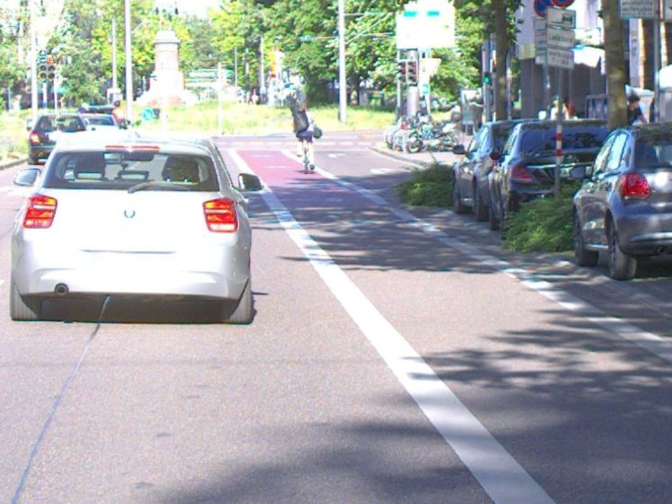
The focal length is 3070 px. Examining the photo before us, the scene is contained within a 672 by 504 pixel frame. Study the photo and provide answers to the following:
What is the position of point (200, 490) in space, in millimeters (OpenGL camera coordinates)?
(-585, -1017, -13244)

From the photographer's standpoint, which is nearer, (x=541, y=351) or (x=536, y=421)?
(x=536, y=421)

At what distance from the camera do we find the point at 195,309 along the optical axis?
21536 mm

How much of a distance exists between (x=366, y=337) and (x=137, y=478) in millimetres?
9156

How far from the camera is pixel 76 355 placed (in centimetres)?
2052

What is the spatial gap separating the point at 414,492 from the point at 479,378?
5932 mm

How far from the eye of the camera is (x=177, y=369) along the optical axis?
760 inches

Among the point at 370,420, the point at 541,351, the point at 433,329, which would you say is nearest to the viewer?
the point at 370,420

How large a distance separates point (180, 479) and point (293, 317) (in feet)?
36.9

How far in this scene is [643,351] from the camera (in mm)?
21567

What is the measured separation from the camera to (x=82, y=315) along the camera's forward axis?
22.0m

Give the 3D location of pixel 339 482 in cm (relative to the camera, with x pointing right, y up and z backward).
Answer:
(1, -101, -1356)

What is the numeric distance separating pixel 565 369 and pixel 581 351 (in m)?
1.72

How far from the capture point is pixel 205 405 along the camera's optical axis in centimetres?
1696

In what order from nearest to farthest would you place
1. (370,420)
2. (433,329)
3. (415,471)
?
(415,471) < (370,420) < (433,329)

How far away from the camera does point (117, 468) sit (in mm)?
13861

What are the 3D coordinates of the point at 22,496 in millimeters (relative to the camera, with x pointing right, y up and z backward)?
(-1317, -1022, -12929)

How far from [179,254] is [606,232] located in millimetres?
10867

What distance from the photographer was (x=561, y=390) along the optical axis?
18.6 metres

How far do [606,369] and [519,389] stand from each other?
1.49 metres

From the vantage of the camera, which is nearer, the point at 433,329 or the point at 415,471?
the point at 415,471

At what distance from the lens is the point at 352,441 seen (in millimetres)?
15393

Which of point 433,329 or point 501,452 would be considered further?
point 433,329
